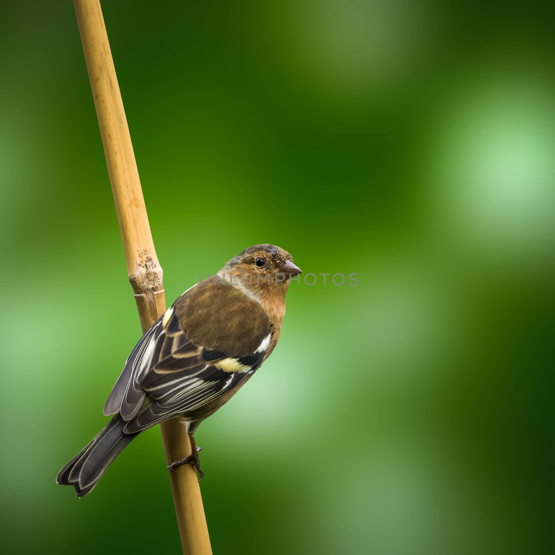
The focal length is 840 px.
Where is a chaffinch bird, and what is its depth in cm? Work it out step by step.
Position in the image: (194, 357)
Edges: (74, 486), (289, 255)
Size in pixels = sqrt((289 - 74)^2 + (486 - 255)^2) = 316 px
Physical size: about 14.0 cm
Depth = focal length * physical size / size in pixels = 840 * 14.0 / 316 = 37.2 cm
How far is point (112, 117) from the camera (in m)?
0.34
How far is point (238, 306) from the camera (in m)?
0.39
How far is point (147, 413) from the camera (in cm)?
34.5
